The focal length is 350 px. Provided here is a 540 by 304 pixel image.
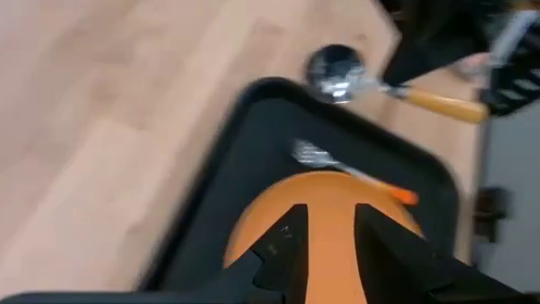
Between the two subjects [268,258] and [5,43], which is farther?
[5,43]

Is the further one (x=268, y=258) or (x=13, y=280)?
(x=13, y=280)

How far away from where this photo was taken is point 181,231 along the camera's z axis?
0.39 meters

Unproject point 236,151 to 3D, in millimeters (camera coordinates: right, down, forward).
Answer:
(-40, 0, 447)

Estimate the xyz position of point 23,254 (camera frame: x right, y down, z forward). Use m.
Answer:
(-0.234, 0.098, 0.350)

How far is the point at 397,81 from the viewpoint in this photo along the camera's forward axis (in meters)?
0.26

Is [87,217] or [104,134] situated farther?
[104,134]

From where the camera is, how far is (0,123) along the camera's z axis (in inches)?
15.42

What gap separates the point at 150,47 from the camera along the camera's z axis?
0.47 meters

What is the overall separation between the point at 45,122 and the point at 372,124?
403mm

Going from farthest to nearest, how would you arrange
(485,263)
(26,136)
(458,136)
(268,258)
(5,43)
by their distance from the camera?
(458,136)
(485,263)
(5,43)
(26,136)
(268,258)

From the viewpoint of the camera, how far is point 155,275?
35.7cm

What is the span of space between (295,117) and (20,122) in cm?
31.5

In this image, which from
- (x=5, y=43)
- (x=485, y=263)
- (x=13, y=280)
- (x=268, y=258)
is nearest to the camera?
(x=268, y=258)

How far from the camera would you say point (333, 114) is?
0.49 meters

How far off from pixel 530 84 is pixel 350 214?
631 millimetres

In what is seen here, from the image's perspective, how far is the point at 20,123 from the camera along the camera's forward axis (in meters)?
0.40

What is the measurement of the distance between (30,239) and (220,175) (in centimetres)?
19.5

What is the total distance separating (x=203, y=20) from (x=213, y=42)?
40 millimetres

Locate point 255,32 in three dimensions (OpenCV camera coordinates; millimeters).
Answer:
(-20, -177, 529)

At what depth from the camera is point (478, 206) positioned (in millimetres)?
495

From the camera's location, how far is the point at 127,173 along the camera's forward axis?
1.324ft

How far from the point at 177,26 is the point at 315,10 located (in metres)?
0.23
